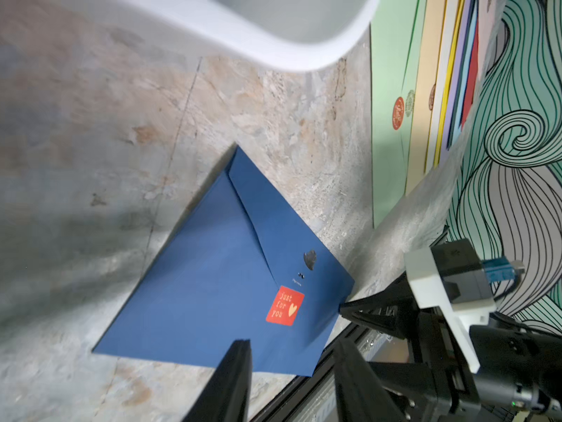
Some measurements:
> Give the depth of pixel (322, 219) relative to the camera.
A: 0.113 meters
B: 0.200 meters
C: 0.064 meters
B
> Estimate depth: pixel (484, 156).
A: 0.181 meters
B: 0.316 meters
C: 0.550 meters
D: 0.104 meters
C
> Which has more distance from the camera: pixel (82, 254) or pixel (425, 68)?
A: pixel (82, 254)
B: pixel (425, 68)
B
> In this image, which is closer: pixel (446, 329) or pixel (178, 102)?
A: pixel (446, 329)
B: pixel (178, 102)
B
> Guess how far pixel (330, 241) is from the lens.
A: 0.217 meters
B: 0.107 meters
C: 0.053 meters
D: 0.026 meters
A
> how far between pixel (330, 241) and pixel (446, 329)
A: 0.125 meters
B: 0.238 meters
A
